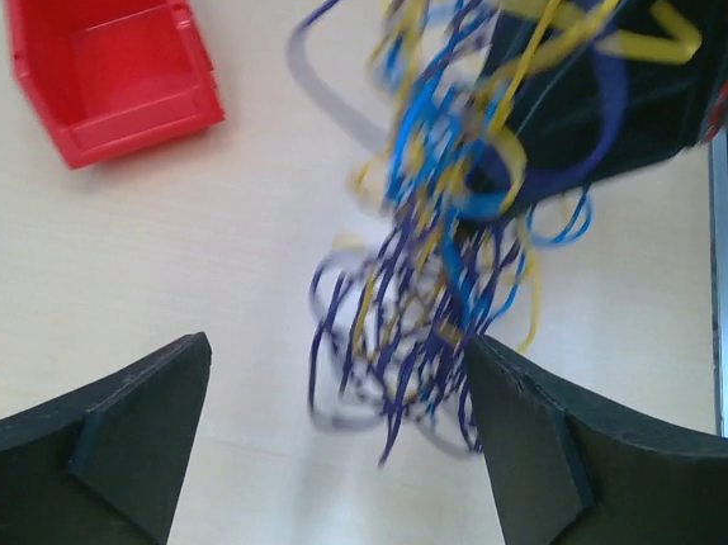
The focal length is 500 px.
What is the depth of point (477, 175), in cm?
14.9
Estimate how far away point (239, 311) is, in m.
0.34
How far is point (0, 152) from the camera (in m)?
0.40
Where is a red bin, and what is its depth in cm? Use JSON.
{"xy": [114, 64], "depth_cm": 42.1}
